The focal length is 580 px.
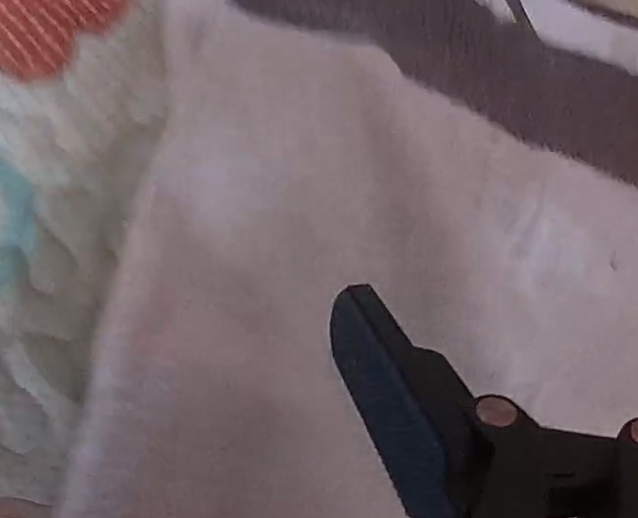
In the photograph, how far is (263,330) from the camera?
16.3cm

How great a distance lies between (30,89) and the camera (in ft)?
0.532

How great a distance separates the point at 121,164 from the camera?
0.548ft

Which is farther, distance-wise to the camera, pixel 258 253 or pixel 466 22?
pixel 466 22

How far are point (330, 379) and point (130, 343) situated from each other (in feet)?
0.185

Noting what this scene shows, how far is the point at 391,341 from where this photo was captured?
0.104m

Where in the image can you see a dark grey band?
(508, 69)

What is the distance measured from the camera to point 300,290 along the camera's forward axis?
0.557ft

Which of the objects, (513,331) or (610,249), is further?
(610,249)

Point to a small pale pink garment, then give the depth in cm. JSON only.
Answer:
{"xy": [479, 258], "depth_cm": 19.8}

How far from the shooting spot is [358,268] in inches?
7.07

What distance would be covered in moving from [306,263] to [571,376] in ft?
0.357

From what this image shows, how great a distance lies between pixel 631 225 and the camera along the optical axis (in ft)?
0.756

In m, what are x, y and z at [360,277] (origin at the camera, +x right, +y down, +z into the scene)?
(0.013, 0.006, 0.179)

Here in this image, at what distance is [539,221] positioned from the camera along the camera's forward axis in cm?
21.2

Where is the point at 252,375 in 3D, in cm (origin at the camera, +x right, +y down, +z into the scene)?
(-1.7, 3.2, 15.8)

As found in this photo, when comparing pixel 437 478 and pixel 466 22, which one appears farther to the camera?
pixel 466 22

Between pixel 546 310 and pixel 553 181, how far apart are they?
0.052m

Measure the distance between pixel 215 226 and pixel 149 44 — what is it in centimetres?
7.1
